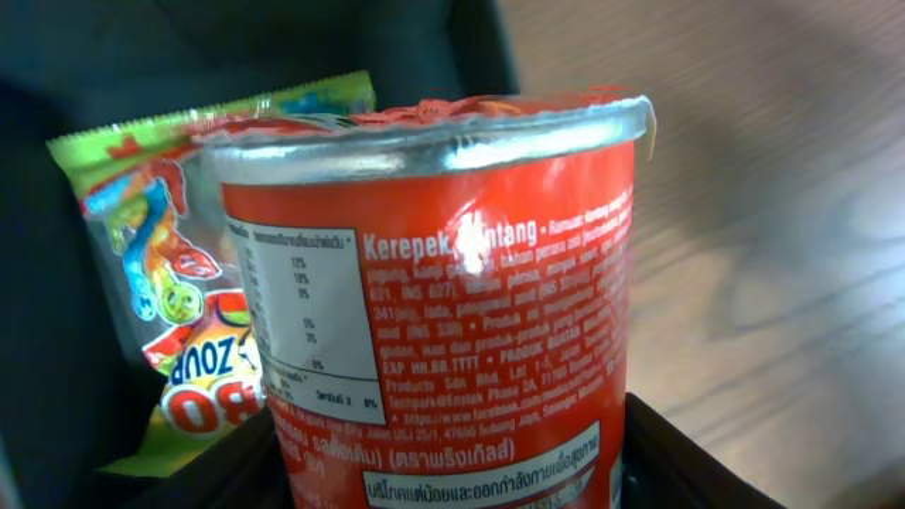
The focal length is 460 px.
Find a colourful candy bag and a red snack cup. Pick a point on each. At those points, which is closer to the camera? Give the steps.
Colourful candy bag: at (149, 276), depth ~ 18.5 cm
Red snack cup: at (440, 269), depth ~ 5.3 cm
Compare the depths: 5.3 < 18.5
Closer: red snack cup
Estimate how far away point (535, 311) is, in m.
0.057
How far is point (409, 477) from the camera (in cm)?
6.0
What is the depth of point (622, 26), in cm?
25.3
